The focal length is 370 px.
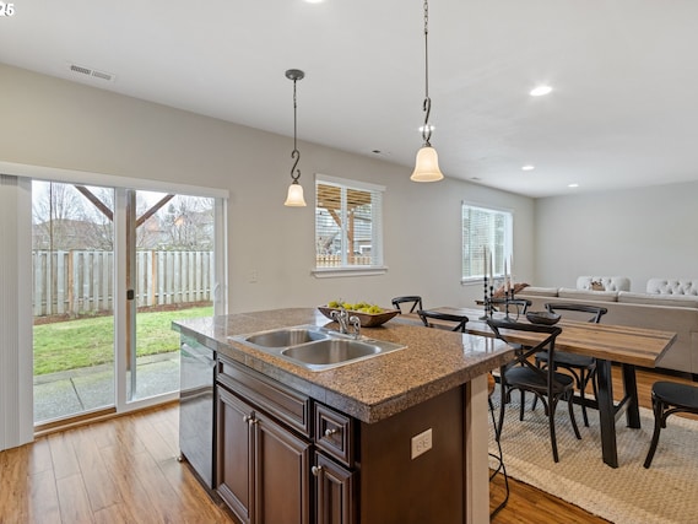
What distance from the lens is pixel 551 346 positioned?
2384mm

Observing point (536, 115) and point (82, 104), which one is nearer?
point (82, 104)

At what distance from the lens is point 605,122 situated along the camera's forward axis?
12.6ft

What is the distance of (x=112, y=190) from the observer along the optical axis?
322cm

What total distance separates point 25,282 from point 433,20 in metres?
3.37

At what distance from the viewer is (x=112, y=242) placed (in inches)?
127

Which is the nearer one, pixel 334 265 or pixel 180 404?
pixel 180 404

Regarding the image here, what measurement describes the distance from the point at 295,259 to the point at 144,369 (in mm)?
1878

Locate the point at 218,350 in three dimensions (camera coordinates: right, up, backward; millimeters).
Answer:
(-681, -463, -1943)

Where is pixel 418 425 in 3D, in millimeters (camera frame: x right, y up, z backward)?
(260, -608, -1380)

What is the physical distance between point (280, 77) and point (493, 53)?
1588mm

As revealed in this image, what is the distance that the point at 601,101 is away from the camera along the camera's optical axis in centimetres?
332

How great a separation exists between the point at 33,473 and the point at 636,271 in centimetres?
957

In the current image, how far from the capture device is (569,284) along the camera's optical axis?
27.9ft

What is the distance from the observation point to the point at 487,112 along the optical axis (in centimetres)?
362

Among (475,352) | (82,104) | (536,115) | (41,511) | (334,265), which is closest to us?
(475,352)

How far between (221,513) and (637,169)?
724 centimetres

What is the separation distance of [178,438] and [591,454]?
294cm

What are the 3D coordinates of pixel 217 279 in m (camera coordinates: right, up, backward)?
(-1.34, -0.18, -3.78)

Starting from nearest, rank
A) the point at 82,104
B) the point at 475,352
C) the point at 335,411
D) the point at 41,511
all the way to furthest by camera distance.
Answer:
the point at 335,411
the point at 475,352
the point at 41,511
the point at 82,104

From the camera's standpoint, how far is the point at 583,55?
2.57 metres

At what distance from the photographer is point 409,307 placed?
5.75m

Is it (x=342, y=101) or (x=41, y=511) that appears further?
(x=342, y=101)
